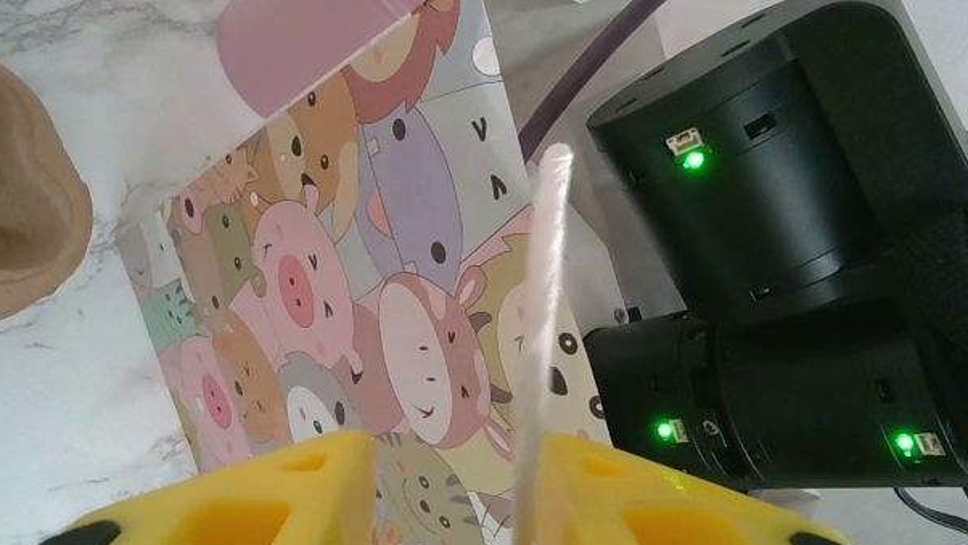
(1) If the cartoon-animal paper bag at (327, 285) swapped spots with whatever lies at the centre of the frame, would the centre item head right or left?
Solution: left
(2) Imagine arms parked at each side of the frame. Which arm, right or left, would need to stretch less to reach the cartoon-animal paper bag at (327, 285)?
Solution: left
